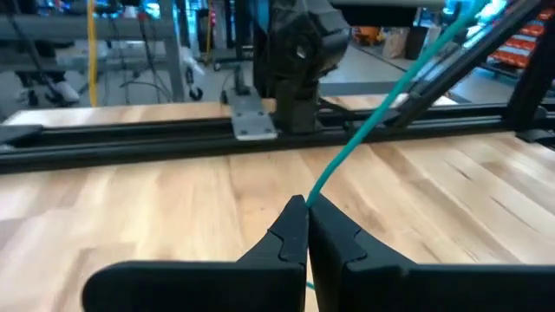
the black frame rail at <173, 138> side relative to gripper (left/right): left
the black frame rail at <173, 138> approach depth from the jaw tips (centimetres): 25.9
